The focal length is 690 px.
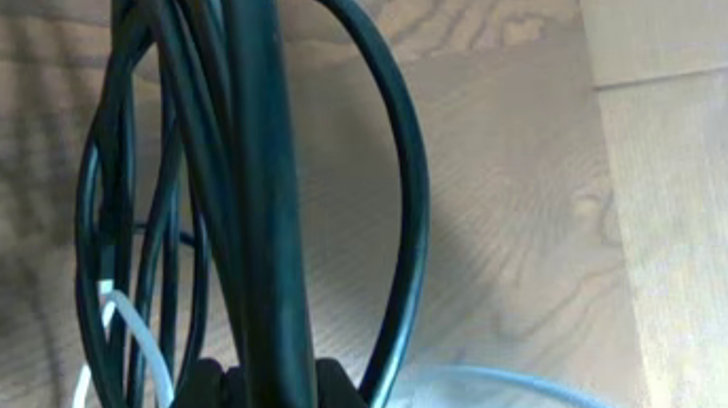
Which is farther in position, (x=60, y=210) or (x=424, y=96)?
(x=424, y=96)

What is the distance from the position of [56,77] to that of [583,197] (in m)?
0.615

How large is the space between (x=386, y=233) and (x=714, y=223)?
57.7 cm

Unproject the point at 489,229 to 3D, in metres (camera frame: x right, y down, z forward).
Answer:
(0.087, 0.017, 0.506)

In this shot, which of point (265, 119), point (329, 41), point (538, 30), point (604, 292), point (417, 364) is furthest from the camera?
point (604, 292)

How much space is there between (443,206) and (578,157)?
33.7 centimetres

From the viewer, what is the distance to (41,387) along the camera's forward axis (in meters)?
0.196

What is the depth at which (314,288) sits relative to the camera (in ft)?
1.045

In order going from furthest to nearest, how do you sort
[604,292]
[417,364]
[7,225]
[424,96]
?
[604,292], [424,96], [417,364], [7,225]

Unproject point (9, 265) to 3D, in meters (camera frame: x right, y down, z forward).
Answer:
(-0.103, 0.018, 0.189)

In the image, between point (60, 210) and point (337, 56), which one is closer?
point (60, 210)

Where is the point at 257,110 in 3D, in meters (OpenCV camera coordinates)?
(-0.011, -0.010, 0.070)

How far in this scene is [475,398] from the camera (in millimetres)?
457

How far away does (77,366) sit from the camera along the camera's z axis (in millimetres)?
208

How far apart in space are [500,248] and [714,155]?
0.406 m

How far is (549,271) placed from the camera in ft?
2.013

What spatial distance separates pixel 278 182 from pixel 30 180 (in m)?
0.157

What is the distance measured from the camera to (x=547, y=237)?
2.026 ft

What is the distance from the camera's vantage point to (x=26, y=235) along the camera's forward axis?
0.194 metres

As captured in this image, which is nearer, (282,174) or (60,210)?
(282,174)

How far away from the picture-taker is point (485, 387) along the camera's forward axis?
1.559ft

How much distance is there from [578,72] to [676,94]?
0.118 metres

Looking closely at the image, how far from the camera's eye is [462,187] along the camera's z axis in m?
0.473
